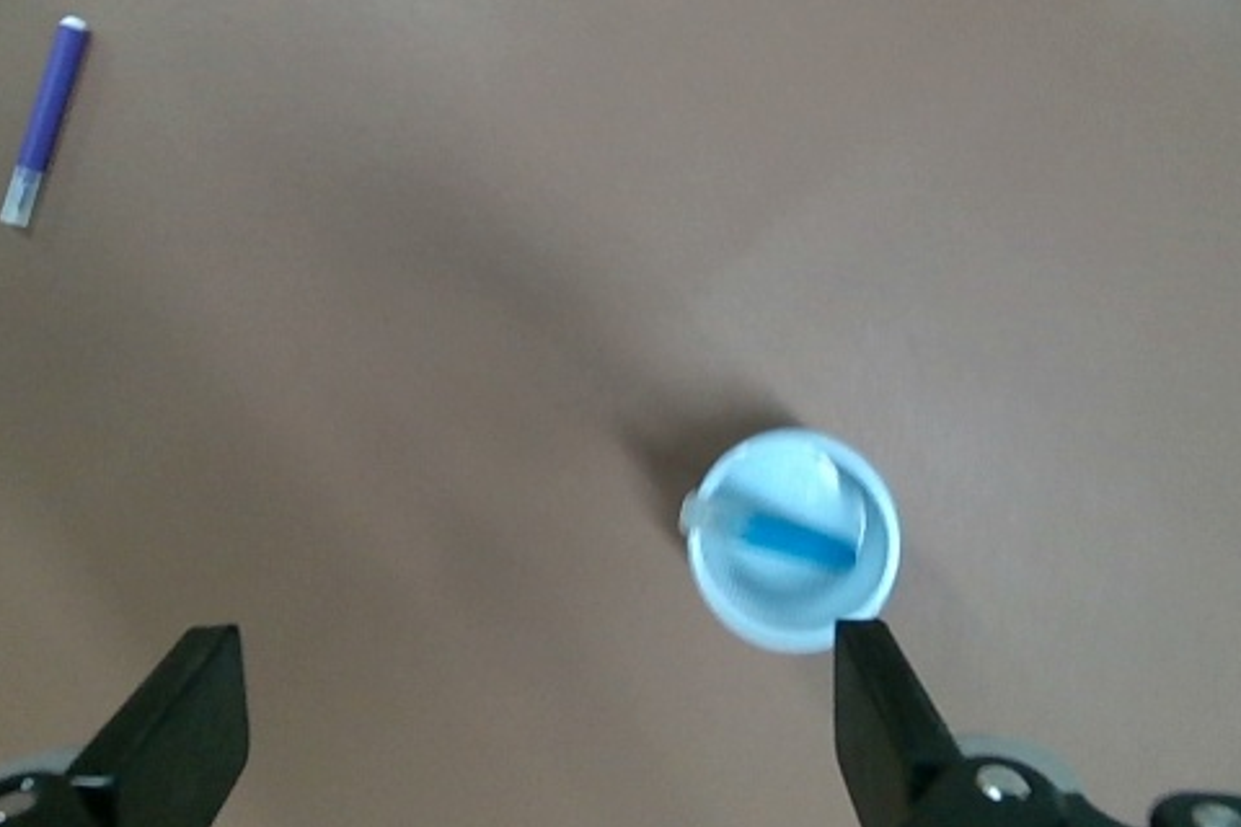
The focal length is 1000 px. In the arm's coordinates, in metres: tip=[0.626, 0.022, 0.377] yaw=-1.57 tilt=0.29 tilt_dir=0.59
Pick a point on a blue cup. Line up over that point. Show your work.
Blue cup: at (769, 613)
Spot straight below the gripper: (696, 468)
Gap right in the image ≈ 0.037 m
Gap up in the image ≈ -0.061 m
Image right, in the arm's axes = (cos(yaw), sin(yaw)) = (cos(-1.57), sin(-1.57)) = (0.001, -1.000)
Image up, in the arm's axes = (-sin(yaw), cos(yaw)) = (1.000, 0.001)
Move = gap right × image right + gap up × image up = 0.037 × (0.001, -1.000) + (-0.061) × (1.000, 0.001) = (-0.061, -0.037) m
Target = tip + move = (0.626, 0.022) + (-0.061, -0.037) = (0.565, -0.015) m
Distance to move = √((-0.061)² + (-0.037)²) = 0.071 m
Lined up to begin with (within 0.02 m)? 0.071 ≥ 0.02, so no
